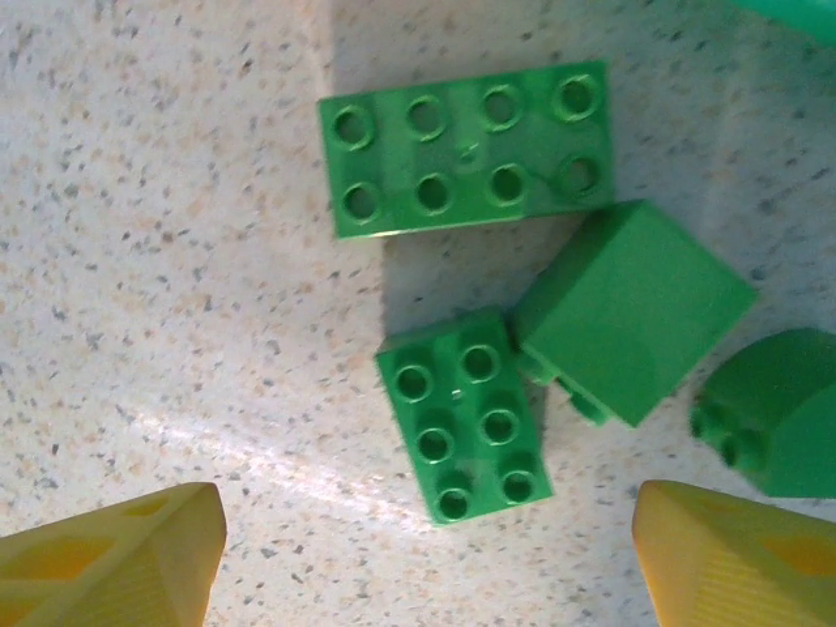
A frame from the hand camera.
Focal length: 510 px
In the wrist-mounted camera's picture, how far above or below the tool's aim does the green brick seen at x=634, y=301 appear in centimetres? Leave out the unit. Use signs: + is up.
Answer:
+2.9
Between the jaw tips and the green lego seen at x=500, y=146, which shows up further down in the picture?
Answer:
The jaw tips
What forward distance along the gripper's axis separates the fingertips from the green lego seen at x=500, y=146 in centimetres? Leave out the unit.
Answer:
4.8
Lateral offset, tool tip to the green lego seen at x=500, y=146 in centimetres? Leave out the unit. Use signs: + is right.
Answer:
+1.6
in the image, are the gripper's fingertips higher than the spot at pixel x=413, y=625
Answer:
Yes
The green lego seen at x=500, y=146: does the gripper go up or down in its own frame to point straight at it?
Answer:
up
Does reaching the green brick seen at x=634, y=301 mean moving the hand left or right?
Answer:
right
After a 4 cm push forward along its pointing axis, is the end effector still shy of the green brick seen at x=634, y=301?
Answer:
No
